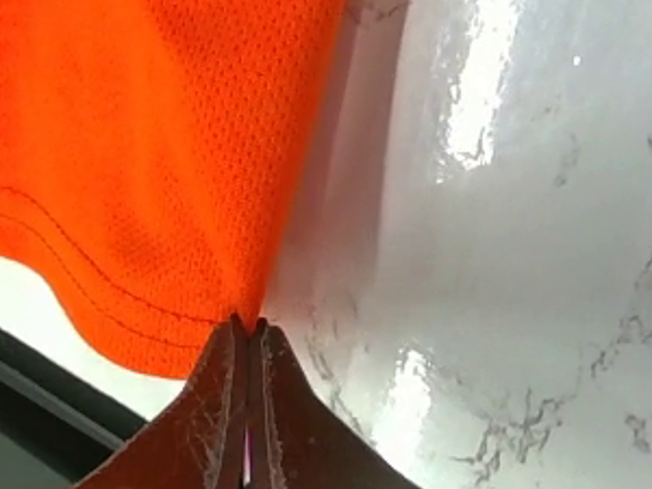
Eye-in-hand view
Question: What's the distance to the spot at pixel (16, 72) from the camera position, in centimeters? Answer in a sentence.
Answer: The z-distance from the camera to the spot at pixel (16, 72) is 16.4 cm.

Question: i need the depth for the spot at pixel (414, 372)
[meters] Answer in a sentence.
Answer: The spot at pixel (414, 372) is at a depth of 0.155 m.

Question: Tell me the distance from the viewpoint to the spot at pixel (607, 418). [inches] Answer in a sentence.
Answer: The distance from the camera to the spot at pixel (607, 418) is 5.4 in.

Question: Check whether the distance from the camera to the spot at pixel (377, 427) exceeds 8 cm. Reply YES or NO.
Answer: YES

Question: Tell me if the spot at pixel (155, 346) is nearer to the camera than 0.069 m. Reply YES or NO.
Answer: NO

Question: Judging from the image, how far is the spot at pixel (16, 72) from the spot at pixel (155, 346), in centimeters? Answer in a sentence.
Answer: Measured point to point, the spot at pixel (16, 72) and the spot at pixel (155, 346) are 6.1 cm apart.

